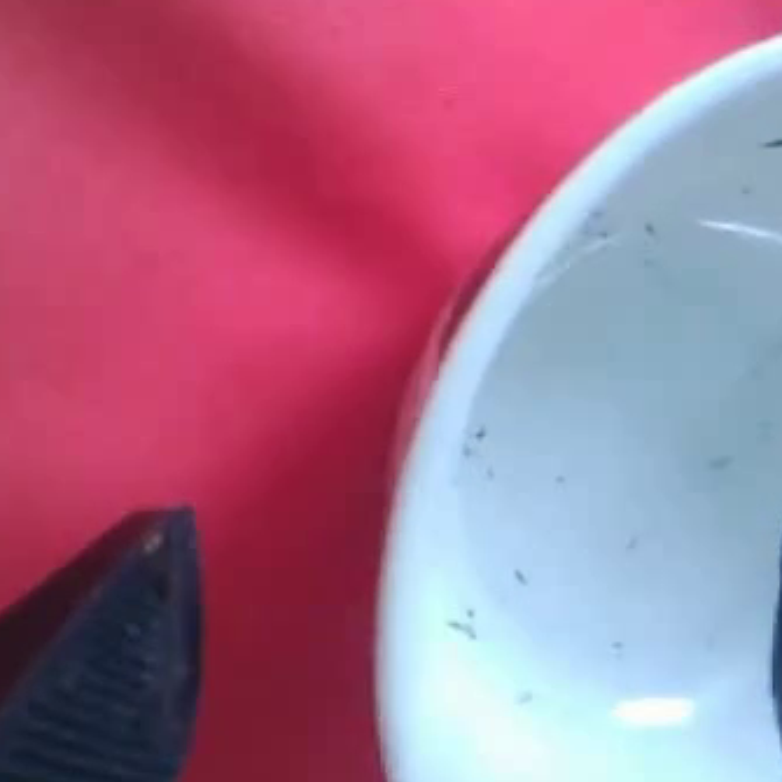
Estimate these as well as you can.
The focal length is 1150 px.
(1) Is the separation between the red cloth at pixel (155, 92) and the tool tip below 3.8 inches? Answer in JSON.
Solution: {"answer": true}
